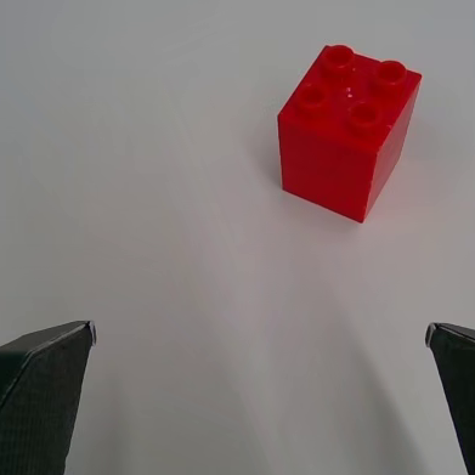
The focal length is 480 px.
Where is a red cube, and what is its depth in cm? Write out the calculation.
Location: (348, 114)
Endpoints: (310, 201), (373, 58)
Size in pixels = √((373 - 310)² + (201 - 58)²) = 156 px
Actual size ≈ 4.6 cm
Distance = focal length · actual size / size in pixels = 480 · 4.6 / 156 = 14.2 cm
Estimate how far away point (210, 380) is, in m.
0.139
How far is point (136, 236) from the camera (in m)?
0.167
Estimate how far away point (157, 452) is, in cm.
13.0
